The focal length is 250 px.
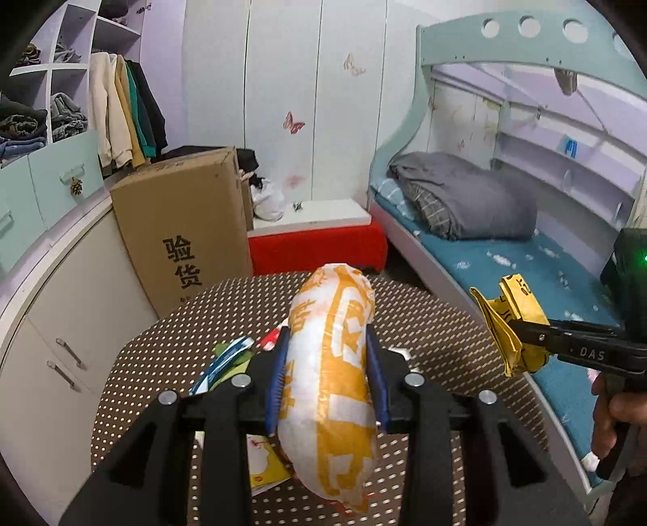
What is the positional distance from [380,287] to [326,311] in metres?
0.30

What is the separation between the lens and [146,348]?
0.27 m

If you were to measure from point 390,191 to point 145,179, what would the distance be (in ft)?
4.24

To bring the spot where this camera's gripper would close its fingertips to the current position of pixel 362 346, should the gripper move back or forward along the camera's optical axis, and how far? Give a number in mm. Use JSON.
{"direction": "back", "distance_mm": 26}

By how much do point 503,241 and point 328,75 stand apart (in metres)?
1.39

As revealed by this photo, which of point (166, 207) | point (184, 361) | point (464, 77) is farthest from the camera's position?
point (464, 77)

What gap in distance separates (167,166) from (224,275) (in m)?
0.47

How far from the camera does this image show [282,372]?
88 mm

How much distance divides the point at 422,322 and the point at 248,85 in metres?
1.41

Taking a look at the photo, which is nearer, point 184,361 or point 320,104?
point 184,361

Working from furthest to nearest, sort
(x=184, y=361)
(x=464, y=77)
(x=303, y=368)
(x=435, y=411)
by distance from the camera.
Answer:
(x=464, y=77)
(x=184, y=361)
(x=303, y=368)
(x=435, y=411)

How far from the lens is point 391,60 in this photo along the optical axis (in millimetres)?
1081

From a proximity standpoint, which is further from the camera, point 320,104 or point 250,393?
point 320,104

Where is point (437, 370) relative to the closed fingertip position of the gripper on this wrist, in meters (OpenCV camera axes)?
(0.141, 0.090, 0.139)

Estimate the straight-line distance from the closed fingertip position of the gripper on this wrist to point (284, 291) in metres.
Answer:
0.26

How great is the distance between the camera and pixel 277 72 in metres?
1.03

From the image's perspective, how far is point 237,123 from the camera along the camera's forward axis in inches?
45.38

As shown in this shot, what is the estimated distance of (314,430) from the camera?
70 mm

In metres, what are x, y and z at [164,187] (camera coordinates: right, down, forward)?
(-0.501, -0.259, 0.626)

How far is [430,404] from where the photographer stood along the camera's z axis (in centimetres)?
6.1

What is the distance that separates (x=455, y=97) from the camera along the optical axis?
49.92 inches

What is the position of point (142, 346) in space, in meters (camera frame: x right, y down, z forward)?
(-0.263, 0.110, 0.274)

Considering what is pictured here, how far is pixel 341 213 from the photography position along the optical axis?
140.8 cm

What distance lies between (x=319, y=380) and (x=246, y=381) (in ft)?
0.09

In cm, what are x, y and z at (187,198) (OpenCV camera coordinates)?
(-43.2, -22.8, 67.5)

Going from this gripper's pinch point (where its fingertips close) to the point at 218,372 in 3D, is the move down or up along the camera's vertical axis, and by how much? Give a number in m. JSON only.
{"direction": "down", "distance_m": 0.078}

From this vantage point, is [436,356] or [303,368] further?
[436,356]
